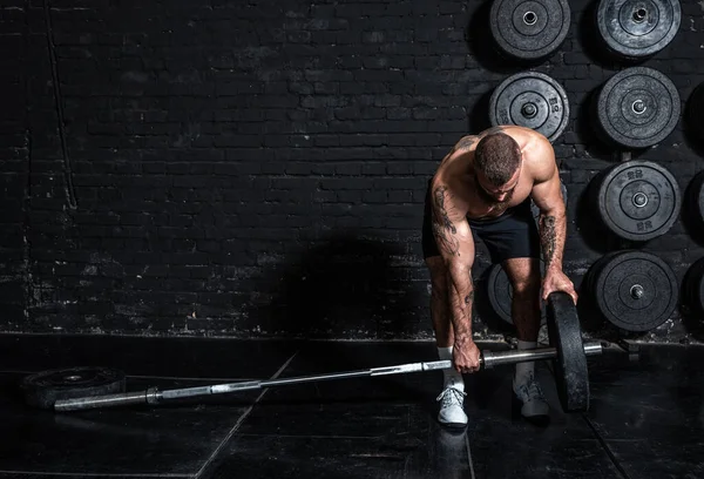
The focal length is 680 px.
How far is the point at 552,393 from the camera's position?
2.80 meters

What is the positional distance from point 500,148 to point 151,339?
2.60 meters

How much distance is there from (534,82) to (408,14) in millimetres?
796

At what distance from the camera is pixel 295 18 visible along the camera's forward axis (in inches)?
149

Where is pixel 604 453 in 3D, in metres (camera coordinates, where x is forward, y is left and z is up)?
(2.16, -0.81, -0.68)

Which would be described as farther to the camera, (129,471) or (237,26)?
(237,26)

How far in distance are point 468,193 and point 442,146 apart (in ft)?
4.96

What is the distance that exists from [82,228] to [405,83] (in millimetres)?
2065

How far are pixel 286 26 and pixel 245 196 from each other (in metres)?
0.98

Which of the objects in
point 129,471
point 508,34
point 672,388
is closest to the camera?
point 129,471

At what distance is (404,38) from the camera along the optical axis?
373 centimetres

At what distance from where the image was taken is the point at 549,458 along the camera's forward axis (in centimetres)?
212

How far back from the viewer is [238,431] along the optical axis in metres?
2.40

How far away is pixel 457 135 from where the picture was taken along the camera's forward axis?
3.75 m

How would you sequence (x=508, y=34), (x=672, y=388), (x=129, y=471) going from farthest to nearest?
(x=508, y=34) > (x=672, y=388) > (x=129, y=471)

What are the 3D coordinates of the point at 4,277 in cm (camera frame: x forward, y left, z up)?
(408, 209, -23)

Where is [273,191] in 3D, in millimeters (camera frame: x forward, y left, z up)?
(3885, 447, 272)

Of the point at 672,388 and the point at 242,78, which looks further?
the point at 242,78

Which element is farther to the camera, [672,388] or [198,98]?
[198,98]

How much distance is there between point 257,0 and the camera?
12.5ft

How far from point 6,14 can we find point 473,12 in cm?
270

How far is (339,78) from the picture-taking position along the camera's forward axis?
3.79 metres

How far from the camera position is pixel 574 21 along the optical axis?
362cm
